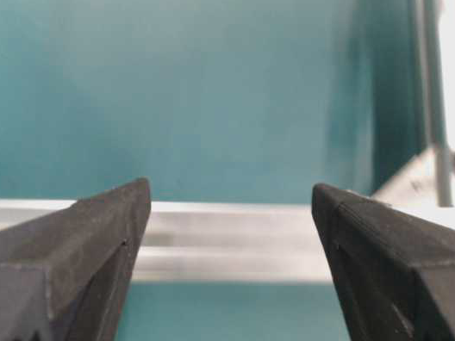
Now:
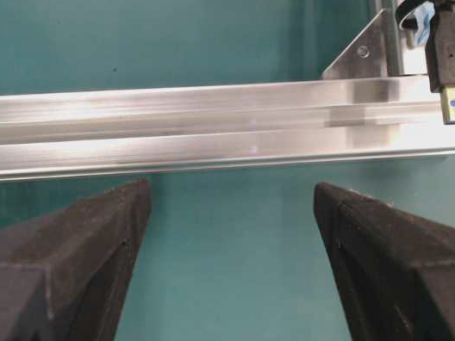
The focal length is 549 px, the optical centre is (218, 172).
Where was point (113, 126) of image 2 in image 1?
[176, 239]
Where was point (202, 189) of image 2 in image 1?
[250, 303]
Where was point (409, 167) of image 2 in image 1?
hidden
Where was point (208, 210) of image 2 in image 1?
[256, 324]
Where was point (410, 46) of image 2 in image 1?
out of view
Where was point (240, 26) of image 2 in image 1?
[296, 148]
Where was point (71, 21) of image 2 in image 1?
[139, 132]
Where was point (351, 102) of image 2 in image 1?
hidden
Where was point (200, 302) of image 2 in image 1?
out of view
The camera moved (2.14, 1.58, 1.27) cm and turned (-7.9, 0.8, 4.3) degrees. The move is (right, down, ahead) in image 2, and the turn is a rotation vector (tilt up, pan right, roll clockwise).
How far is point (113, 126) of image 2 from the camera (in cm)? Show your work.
Same point in image 1: (176, 239)
Lens distortion: small
Without the rotation = (176, 239) rotated by (7.9, -0.8, -4.3) degrees = (171, 166)
Disparity in x = 171 - 113 = 58 px
Pixels from centre = 171 - 218 = -47 px
Depth = (focal length * move right - pixels from centre * move ahead) / disparity = (549 * 2.14 - (-47) * 1.27) / 58 = (1174.86 - (-59.69)) / 58 = 1234.55 / 58 = 21.3 cm
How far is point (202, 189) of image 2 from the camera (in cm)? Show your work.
Same point in image 1: (250, 303)
Lens distortion: small
Without the rotation = (250, 303) rotated by (7.9, -0.8, -4.3) degrees = (248, 223)
Disparity in x = 248 - 202 = 46 px
Pixels from centre = 248 - 218 = 30 px
Depth = (focal length * move right - pixels from centre * move ahead) / disparity = (549 * 2.14 - 30 * 1.27) / 46 = (1174.86 - 38.1) / 46 = 1136.76 / 46 = 24.7 cm
